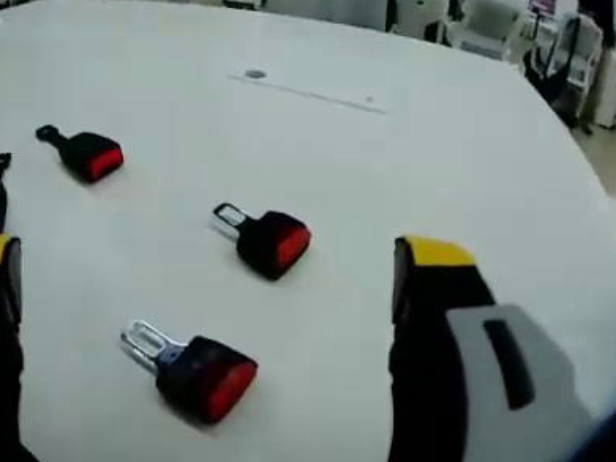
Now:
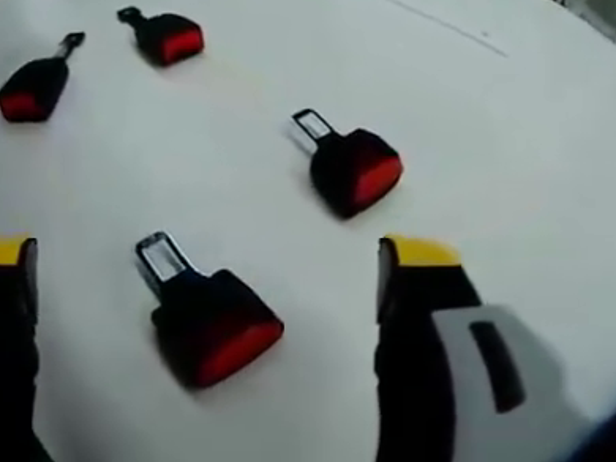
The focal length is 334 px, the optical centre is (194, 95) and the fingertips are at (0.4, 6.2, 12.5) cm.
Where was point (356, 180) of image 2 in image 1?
[277, 249]
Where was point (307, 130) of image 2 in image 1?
[226, 220]
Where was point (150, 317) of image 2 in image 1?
[154, 386]
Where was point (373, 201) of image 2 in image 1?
[292, 262]
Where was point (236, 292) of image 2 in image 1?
[212, 348]
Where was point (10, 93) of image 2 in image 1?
out of view
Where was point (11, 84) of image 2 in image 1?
out of view
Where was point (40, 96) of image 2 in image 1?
out of view
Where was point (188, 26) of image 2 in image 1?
[109, 144]
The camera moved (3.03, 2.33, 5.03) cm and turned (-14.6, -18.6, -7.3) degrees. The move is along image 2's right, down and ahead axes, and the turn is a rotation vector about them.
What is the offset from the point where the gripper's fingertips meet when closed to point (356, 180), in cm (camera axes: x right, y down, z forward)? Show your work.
Match in image 1: (277, 249)
Lens distortion: too large to triangulate
Estimated depth ≈ 17.1 cm
Right of the camera ≈ 9.2 cm
Down from the camera ≈ 4.9 cm
Offset = (right, down, depth) - fingertips = (9.2, 4.9, 17.1) - (0.4, 6.2, 12.5) = (8.8, -1.3, 4.6) cm
Would the fingertips close on that exact spot? no
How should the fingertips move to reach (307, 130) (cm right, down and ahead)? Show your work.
Match in image 1: (226, 220)
Lens distortion: too large to triangulate
Estimated depth ≈ 23.0 cm
Right of the camera ≈ 8.1 cm
Down from the camera ≈ 2.5 cm
Offset = (right, down, depth) - fingertips = (8.1, 2.5, 23.0) - (0.4, 6.2, 12.5) = (7.7, -3.7, 10.5) cm
Would the fingertips close on that exact spot? no
